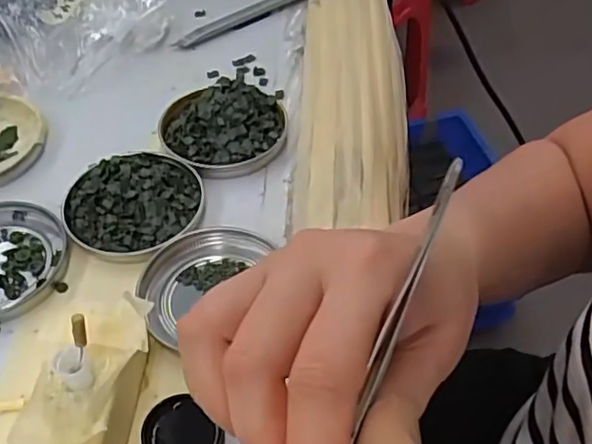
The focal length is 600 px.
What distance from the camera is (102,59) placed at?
1.440 feet

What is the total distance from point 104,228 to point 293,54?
0.20 m

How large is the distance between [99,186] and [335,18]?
9.11 inches

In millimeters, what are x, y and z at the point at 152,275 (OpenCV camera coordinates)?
(-77, 30, 317)

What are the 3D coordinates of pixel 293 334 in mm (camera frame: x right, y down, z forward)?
(-1, 32, 168)

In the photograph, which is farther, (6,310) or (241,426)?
(6,310)

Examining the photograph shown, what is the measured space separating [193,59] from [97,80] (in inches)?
2.74

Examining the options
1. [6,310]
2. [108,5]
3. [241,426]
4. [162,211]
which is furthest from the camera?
[108,5]

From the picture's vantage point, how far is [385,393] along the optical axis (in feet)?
0.54

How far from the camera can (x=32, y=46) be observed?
433 mm

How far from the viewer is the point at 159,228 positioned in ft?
1.10

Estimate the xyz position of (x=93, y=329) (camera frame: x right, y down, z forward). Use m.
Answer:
(-0.089, 0.047, 0.256)

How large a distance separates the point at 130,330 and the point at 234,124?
0.562 ft

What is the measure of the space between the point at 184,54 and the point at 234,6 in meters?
0.06

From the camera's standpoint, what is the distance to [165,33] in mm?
458

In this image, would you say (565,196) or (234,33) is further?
(234,33)

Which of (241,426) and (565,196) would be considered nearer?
(241,426)

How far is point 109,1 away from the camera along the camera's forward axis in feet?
1.50

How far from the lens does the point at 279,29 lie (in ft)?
1.57

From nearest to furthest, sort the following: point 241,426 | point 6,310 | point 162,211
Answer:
point 241,426, point 6,310, point 162,211

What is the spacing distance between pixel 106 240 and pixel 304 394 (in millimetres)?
208

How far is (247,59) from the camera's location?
452 mm

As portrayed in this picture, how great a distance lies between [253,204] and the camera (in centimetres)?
35.6
